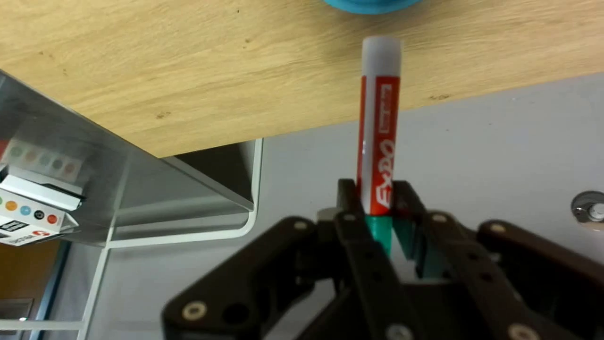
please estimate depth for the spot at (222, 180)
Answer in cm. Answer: 79 cm
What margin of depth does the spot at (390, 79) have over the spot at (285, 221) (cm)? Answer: 3 cm
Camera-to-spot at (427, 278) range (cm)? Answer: 12 cm
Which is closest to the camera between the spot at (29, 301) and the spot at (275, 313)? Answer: the spot at (275, 313)
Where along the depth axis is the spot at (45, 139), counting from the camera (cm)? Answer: 58 cm
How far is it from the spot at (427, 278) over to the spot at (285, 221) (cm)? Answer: 5 cm
